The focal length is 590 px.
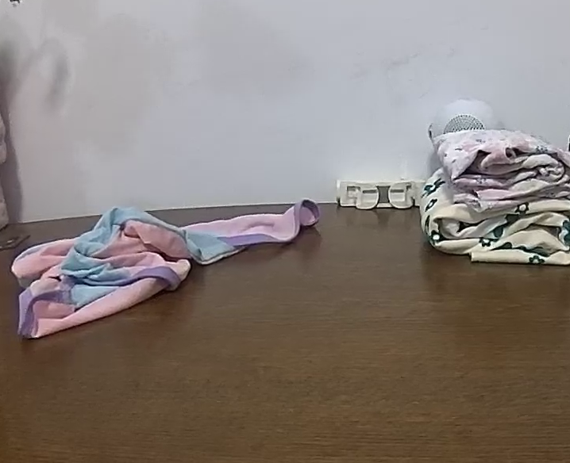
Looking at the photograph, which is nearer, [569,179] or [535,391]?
[535,391]

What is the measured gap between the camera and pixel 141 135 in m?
0.78

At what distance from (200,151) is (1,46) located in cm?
37.4

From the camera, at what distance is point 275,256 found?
52.0cm

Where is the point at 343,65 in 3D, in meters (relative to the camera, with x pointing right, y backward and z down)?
(0.064, -0.703, -0.205)

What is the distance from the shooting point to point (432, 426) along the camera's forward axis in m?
0.24

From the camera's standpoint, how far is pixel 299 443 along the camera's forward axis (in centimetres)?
23.9

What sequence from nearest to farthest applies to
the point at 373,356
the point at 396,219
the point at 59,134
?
the point at 373,356, the point at 396,219, the point at 59,134

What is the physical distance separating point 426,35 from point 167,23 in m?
0.33

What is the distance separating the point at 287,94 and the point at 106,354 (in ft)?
1.52

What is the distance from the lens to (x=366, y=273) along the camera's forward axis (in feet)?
1.49

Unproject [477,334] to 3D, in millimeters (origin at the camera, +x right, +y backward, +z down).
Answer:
(114, -333, 59)

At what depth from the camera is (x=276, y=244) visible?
1.834ft

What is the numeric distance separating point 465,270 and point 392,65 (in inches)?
13.15

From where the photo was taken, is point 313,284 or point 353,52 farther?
point 353,52

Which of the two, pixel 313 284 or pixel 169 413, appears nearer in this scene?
pixel 169 413

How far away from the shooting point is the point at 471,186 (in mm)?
477

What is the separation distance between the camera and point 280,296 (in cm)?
41.7

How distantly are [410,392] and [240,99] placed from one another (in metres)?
0.54

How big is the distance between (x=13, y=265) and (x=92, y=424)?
26.2 centimetres

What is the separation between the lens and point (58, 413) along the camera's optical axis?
28.1 cm

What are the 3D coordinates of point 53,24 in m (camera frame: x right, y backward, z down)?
(-0.336, -0.770, -0.309)

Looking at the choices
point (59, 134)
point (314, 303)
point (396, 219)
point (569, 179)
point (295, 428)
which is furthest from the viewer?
point (59, 134)
